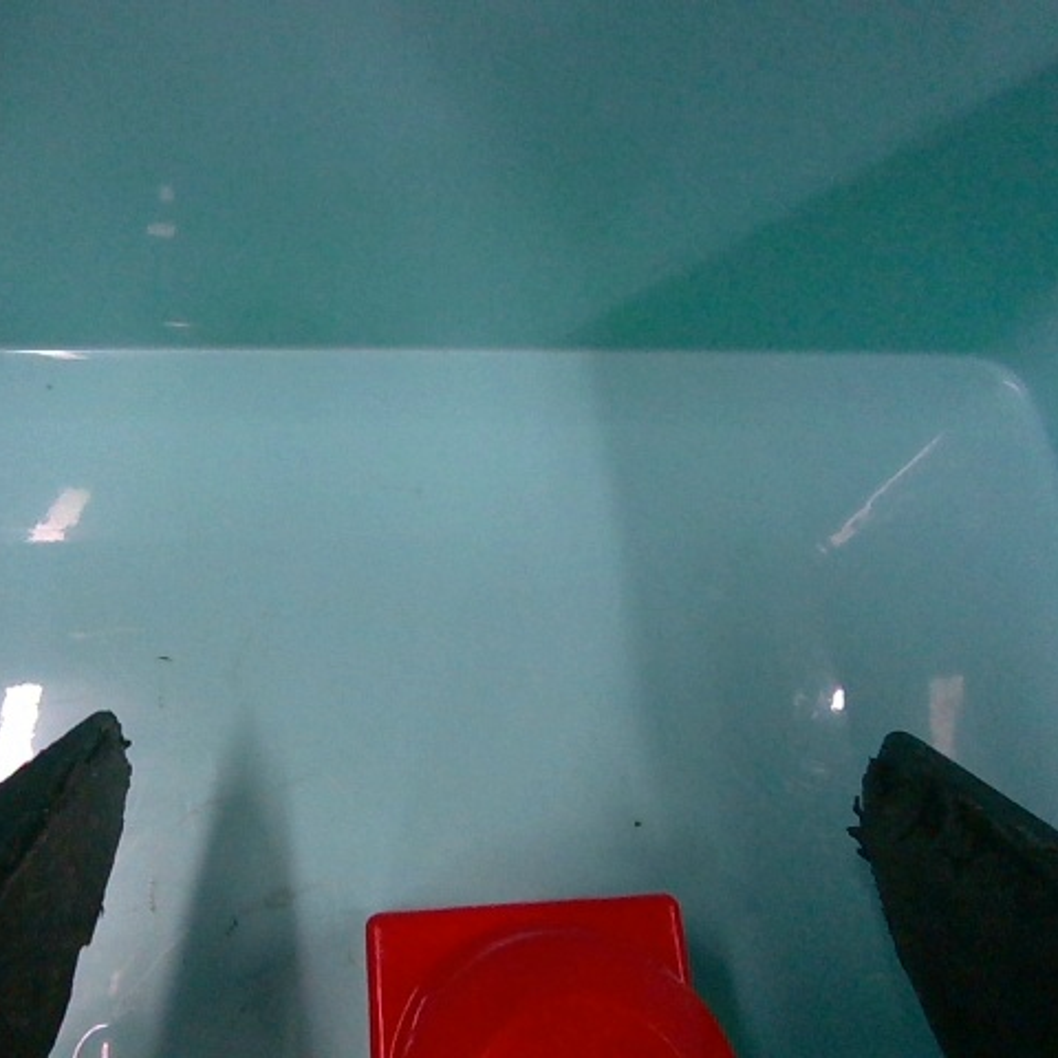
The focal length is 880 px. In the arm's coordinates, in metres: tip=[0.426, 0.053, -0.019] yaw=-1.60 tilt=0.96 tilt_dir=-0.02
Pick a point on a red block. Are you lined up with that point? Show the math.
Red block: at (541, 986)
Going straight down, the gripper lands at: (479, 788)
Offset right in the picture ≈ 0.003 m
Offset up in the picture ≈ -0.024 m
Picture right, in the arm's axes = (cos(yaw), sin(yaw)) = (cos(-1.60), sin(-1.60)) = (-0.029, -1.000)
Picture up, in the arm's axes = (-sin(yaw), cos(yaw)) = (1.000, -0.029)
Move = offset right × picture right + offset up × picture up = 0.003 × (-0.029, -1.000) + (-0.024) × (1.000, -0.029) = (-0.024, -0.002) m
Target = tip + move = (0.426, 0.053) + (-0.024, -0.002) = (0.402, 0.051) m
Distance to move = √((-0.024)² + (-0.002)²) = 0.024 m
Lined up (within 0.02 m)? 0.024 ≥ 0.02, so no
